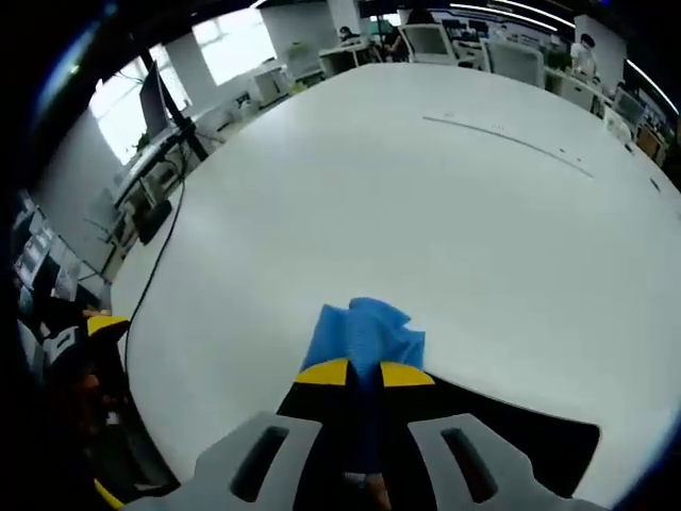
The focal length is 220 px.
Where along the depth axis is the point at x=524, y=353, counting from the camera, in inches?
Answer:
4.3 inches
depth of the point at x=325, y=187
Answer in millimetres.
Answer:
234 millimetres
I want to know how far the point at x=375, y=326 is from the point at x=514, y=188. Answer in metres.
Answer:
0.204 metres
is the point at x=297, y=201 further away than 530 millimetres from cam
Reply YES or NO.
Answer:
NO
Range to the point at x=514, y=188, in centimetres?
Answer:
18.2 centimetres
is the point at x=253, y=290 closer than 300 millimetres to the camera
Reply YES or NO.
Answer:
YES
